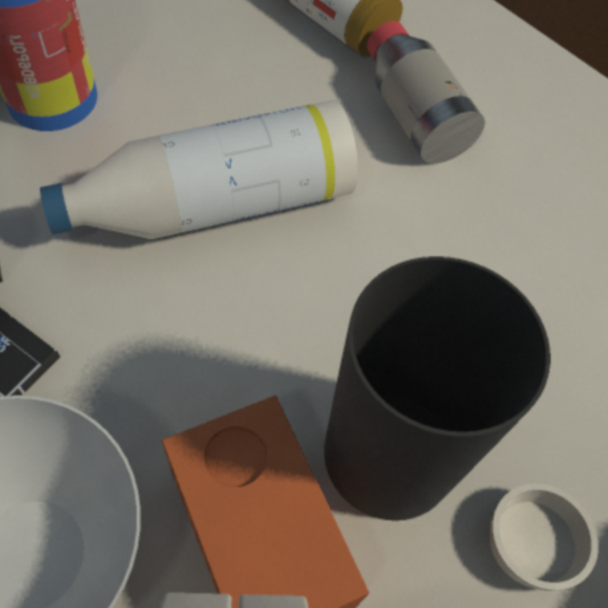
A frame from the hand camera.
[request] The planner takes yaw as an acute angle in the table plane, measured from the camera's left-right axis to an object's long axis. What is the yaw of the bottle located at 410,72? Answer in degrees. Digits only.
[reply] 67
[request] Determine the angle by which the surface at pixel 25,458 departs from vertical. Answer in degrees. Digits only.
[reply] 36
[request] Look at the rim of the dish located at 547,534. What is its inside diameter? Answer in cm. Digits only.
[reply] 5
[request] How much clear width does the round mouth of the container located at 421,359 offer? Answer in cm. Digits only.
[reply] 8
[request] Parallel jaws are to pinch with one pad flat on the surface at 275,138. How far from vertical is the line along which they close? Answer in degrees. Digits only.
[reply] 13
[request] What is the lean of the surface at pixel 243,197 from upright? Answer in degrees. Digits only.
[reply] 17
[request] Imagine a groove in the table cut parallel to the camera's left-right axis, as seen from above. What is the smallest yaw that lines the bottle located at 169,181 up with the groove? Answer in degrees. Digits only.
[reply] 18
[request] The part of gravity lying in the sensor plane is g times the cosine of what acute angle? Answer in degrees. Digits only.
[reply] 60
